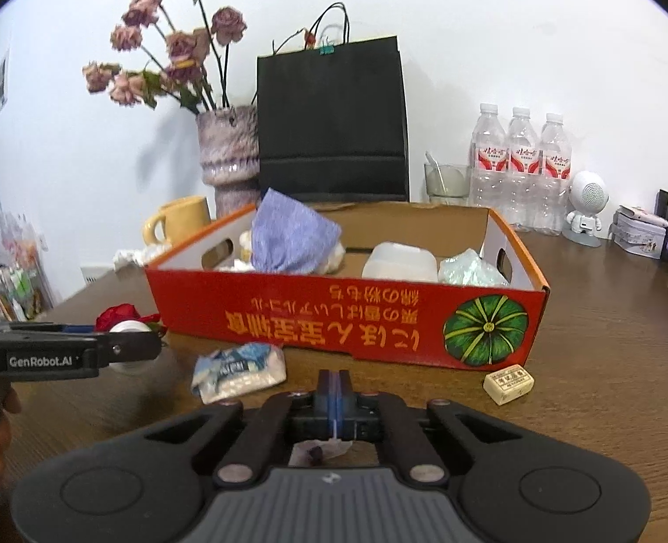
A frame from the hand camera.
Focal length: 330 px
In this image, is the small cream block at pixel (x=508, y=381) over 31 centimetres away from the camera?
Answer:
no
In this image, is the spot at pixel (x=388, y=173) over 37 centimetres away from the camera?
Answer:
yes
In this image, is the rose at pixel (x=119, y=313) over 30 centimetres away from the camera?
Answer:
no
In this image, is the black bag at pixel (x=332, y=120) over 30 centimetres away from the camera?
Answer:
yes
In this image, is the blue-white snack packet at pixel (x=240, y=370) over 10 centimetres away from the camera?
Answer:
yes
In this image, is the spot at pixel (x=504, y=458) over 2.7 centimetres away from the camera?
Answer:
yes
